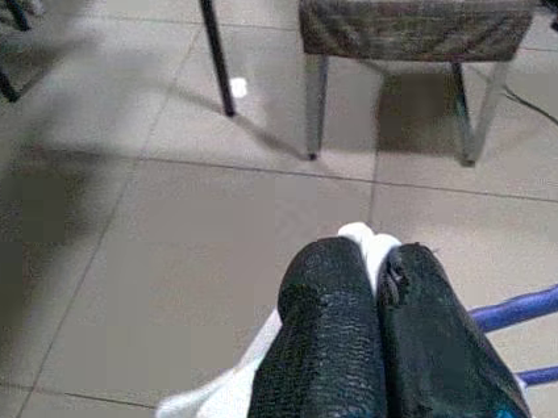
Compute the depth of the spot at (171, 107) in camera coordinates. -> That's 1.280 m.
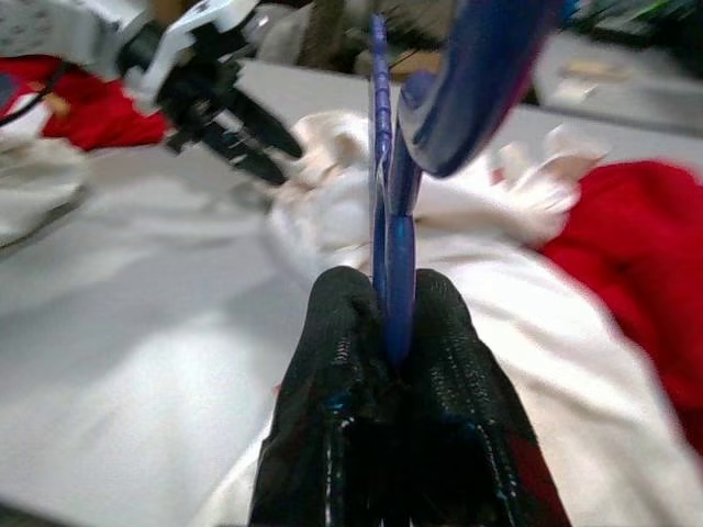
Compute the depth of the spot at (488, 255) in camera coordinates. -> That's 0.245 m.
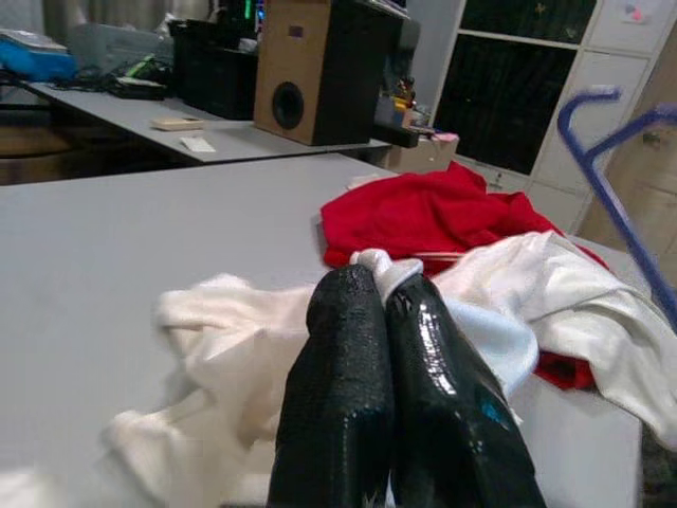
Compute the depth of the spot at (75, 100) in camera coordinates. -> That's 1.022 m.
